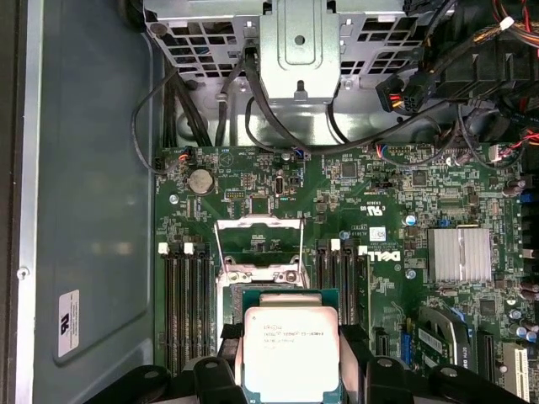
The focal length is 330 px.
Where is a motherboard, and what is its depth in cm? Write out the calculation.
Position in the image: (416, 244)
Edges: (155, 262), (526, 276)
Apparent size = sqrt((526 - 155)^2 + (276 - 262)^2) = 371 px
Actual size: about 30.4 cm
Depth = focal length * actual size / apparent size = 330 * 30.4 / 371 = 27.0 cm
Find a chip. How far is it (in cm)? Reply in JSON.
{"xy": [419, 176], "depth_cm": 27.4}
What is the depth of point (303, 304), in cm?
15.0
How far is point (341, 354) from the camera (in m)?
0.138
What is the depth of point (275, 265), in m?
0.262
